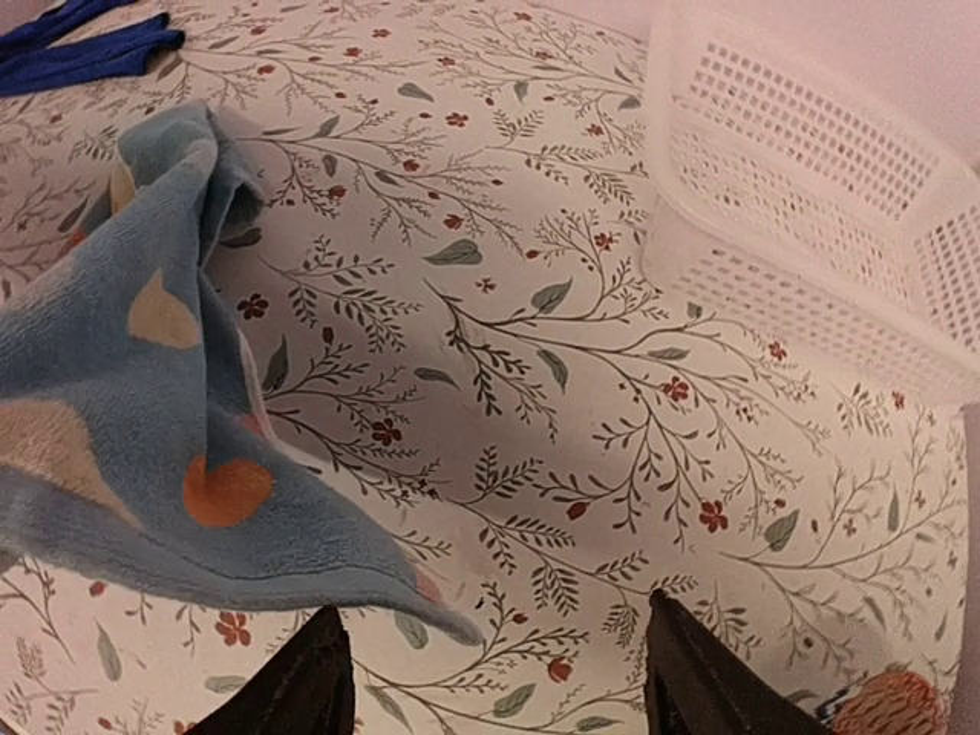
To aim directly at the white plastic basket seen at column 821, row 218, the end effector must shift, in its own camera frame, up.
Compared with the fingertips, the white plastic basket sits off to the side by 28.6 centimeters right.
The white plastic basket has a depth from the camera of 37.9 centimeters.
